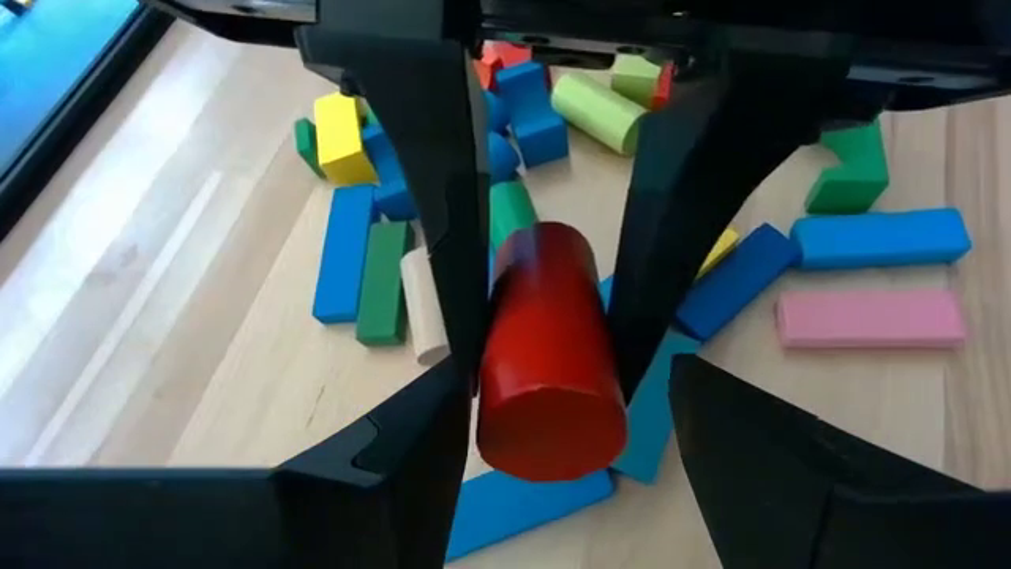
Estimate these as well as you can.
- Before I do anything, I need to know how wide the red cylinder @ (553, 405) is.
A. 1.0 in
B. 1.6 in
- A
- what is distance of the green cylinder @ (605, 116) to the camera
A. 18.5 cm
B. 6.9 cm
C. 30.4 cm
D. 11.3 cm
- C
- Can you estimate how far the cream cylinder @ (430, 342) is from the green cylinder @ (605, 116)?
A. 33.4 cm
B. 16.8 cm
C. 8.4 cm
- B
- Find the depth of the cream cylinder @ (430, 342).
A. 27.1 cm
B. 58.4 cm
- A
